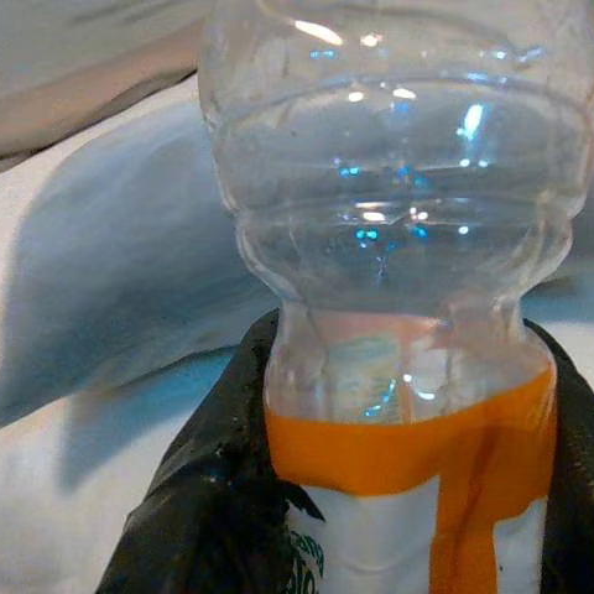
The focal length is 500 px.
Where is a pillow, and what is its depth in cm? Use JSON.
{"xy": [130, 281], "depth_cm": 26.0}
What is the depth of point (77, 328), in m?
0.264
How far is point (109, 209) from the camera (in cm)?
26.8
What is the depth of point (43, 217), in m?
0.279
